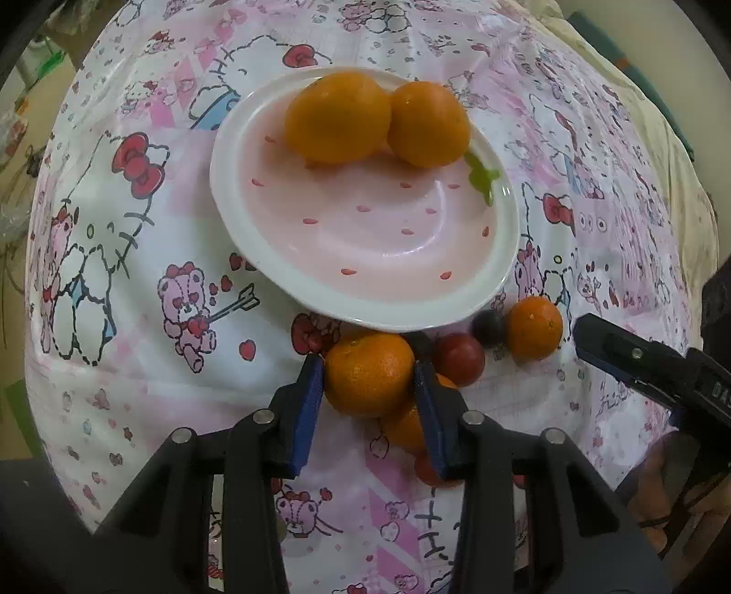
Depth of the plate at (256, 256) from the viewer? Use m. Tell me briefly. From the viewpoint of this photo, the plate at (256, 256) is 0.114 m away.
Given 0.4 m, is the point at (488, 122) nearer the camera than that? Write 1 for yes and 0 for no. 1
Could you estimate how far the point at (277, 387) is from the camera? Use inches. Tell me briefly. The camera is separated from the point at (277, 387) by 4.9 in.
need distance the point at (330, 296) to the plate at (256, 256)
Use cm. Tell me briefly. The plate at (256, 256) lies at a distance from the point at (330, 296) of about 3.8 cm.
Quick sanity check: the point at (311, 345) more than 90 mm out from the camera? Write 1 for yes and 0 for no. 1
